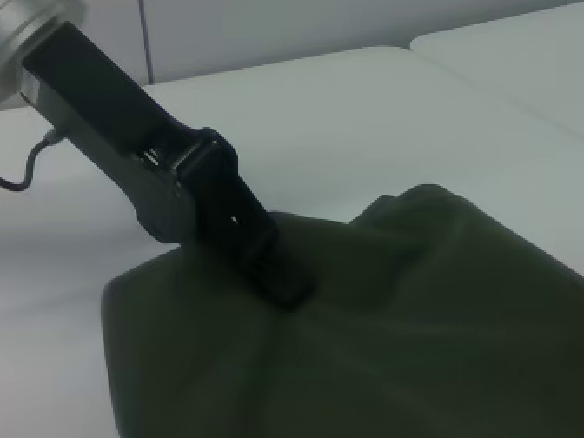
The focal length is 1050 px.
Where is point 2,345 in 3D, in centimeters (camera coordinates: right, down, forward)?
(-12.8, 5.6, 48.1)

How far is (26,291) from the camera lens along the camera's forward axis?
526 millimetres

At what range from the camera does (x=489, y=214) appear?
1.827ft

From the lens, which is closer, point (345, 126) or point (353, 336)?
point (353, 336)

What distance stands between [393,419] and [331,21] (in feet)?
1.659

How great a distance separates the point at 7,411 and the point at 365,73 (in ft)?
1.439

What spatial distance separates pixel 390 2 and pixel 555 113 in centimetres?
22.8

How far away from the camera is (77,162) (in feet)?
2.207

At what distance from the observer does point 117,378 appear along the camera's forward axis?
44.0 centimetres

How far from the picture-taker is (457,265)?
19.90 inches

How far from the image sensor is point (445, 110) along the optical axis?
0.710 meters

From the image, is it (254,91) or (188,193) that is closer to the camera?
(188,193)

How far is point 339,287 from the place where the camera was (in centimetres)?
49.1

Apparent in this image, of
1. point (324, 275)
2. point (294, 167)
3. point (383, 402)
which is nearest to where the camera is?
point (383, 402)

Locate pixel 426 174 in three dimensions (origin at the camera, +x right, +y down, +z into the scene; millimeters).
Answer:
(79, -26, 613)

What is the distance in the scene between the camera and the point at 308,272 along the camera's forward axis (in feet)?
1.614

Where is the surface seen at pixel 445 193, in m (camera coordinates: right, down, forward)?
(0.085, -0.014, 0.574)

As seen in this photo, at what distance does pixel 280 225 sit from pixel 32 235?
14.0cm

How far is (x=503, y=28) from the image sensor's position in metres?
0.871

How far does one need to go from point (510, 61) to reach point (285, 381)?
442mm

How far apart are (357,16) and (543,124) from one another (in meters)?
0.237

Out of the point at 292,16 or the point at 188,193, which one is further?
the point at 292,16

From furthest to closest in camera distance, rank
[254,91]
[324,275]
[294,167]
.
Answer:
[254,91], [294,167], [324,275]
